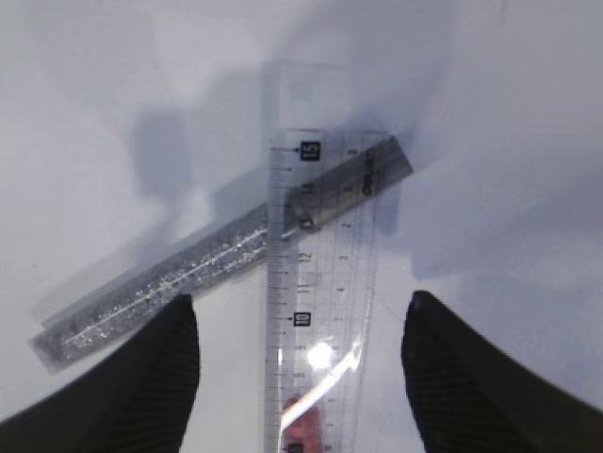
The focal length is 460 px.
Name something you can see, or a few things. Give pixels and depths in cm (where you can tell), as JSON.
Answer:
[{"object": "silver glitter glue stick", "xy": [180, 278], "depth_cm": 14.0}, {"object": "clear ruler", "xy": [320, 275]}]

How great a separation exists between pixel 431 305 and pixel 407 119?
5.0 cm

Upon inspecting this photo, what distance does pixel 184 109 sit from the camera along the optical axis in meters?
0.127

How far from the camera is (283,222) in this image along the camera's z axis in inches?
5.28

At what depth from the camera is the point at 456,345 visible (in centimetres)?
9.0

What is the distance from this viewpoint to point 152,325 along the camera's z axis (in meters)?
0.098

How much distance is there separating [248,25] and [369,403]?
129 millimetres

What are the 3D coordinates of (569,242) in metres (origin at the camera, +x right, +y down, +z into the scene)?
(0.079, 0.010, 0.139)

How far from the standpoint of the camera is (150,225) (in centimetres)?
14.0

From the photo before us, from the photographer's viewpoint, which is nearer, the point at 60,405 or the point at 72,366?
the point at 60,405

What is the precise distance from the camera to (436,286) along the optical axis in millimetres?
145

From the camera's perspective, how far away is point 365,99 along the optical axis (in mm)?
125

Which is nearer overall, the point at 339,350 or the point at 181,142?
the point at 181,142

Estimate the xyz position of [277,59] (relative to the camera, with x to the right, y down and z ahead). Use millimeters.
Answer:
(-7, -39, 122)

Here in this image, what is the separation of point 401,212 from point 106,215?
0.088m

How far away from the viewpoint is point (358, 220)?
13.7cm

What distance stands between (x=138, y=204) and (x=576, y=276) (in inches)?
5.28

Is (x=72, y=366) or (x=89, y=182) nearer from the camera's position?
(x=89, y=182)
